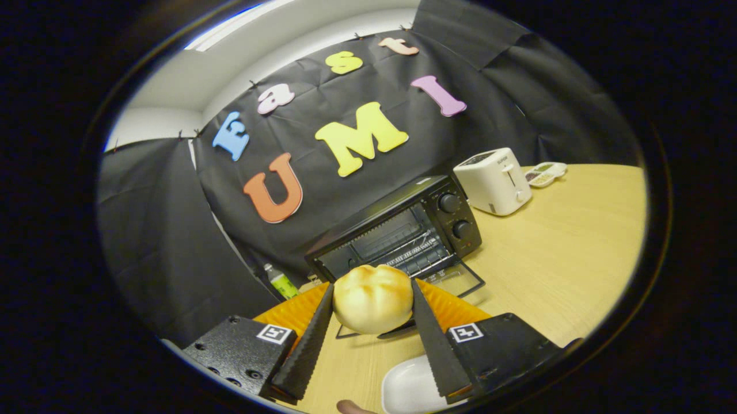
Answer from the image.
- Say which is more distant from the camera: the black toaster oven near (398, 230) or the white pop-up toaster near (495, 179).
1) the black toaster oven
2) the white pop-up toaster
- 1) the black toaster oven
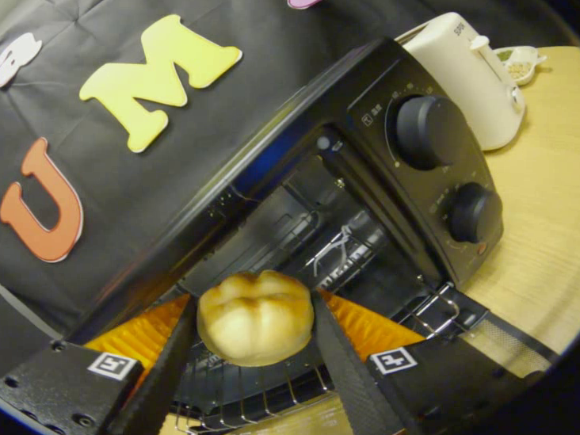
- Say which is more distant from the camera: the black toaster oven near (372, 112) or the pale yellow bun near (256, 318).
1) the black toaster oven
2) the pale yellow bun
- 2) the pale yellow bun
